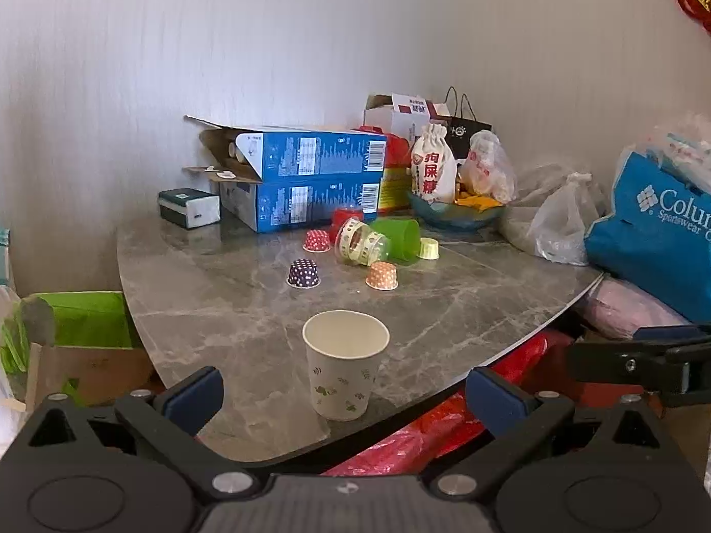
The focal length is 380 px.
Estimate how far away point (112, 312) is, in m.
0.52
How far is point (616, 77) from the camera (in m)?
0.76
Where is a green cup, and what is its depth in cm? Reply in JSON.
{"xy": [401, 233], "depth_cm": 63.2}
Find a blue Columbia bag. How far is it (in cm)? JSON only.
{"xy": [668, 237], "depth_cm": 53.9}
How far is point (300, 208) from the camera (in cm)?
77.8
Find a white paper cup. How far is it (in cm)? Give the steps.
Location: (345, 344)
Opposite edges: (319, 413), (353, 311)
Span in the image = sqrt((353 - 319)**2 + (413 - 311)**2) = 108 px
Actual span ~ 9.5 cm
Distance = focal length * actual span / span in the image = 380 * 9.5 / 108 = 33.4 cm
